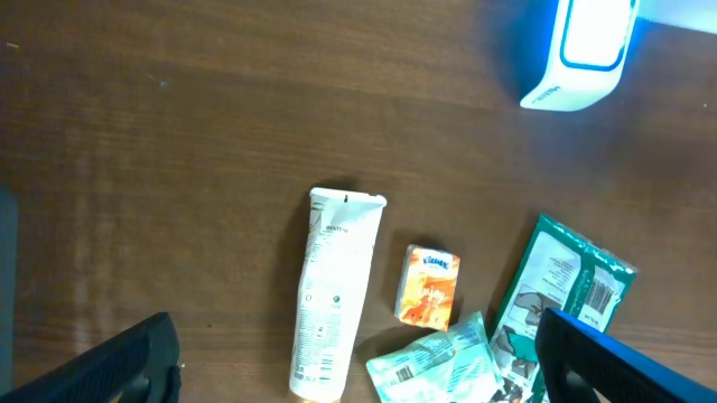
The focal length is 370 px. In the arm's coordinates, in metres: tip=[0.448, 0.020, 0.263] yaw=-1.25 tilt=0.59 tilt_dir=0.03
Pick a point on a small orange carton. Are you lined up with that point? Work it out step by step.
Small orange carton: pixel (427, 287)
Spot straight below the gripper: (307, 266)
Gap right in the picture ~ 0.117 m
Gap up in the picture ~ -0.022 m
Picture right, in the arm's axes = (cos(yaw), sin(yaw)) = (cos(-1.25), sin(-1.25)) = (0.315, -0.949)
Picture up, in the arm's axes = (-sin(yaw), cos(yaw)) = (0.949, 0.315)
Move = gap right * picture right + gap up * picture up = 0.117 * (0.315, -0.949) + (-0.022) * (0.949, 0.315) = (0.016, -0.118) m
Goal = tip + move = (0.448, 0.020) + (0.016, -0.118) = (0.464, -0.098) m
Distance to move = sqrt(0.016**2 + (-0.118)**2) = 0.119 m
Lined up (within 0.02 m)? 0.119 >= 0.02, so no
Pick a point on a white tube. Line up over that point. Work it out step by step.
White tube: pixel (344, 219)
Spot straight below the gripper: (307, 266)
Gap right in the picture ~ 0.034 m
Gap up in the picture ~ 0.042 m
Picture right, in the arm's axes = (cos(yaw), sin(yaw)) = (cos(-1.25), sin(-1.25)) = (0.315, -0.949)
Picture up, in the arm's axes = (-sin(yaw), cos(yaw)) = (0.949, 0.315)
Move = gap right * picture right + gap up * picture up = 0.034 * (0.315, -0.949) + 0.042 * (0.949, 0.315) = (0.051, -0.019) m
Goal = tip + move = (0.448, 0.020) + (0.051, -0.019) = (0.499, 0.001) m
Distance to move = sqrt(0.051**2 + (-0.019)**2) = 0.054 m
Lined up before the move (within 0.02 m)? 0.054 >= 0.02, so no
